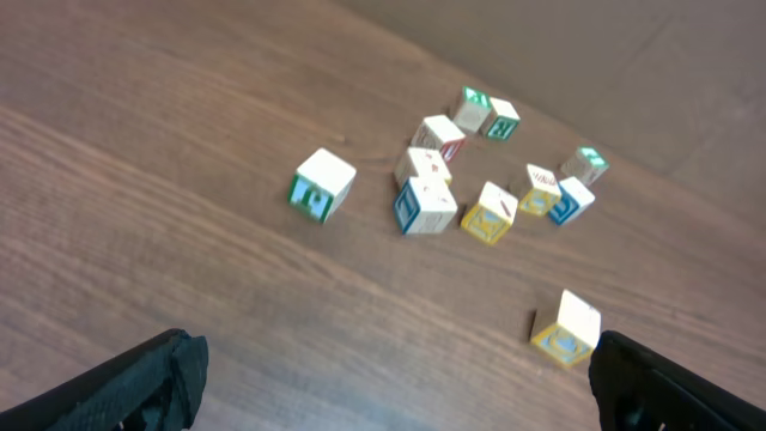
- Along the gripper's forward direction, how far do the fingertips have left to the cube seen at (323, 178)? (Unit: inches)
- It's 6.2 in.
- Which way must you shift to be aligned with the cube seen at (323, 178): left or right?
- The cube seen at (323, 178)? left.
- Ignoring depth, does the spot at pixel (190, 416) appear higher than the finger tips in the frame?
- No.
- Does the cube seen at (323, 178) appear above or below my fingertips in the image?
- The cube seen at (323, 178) appears above the fingertips in the image.
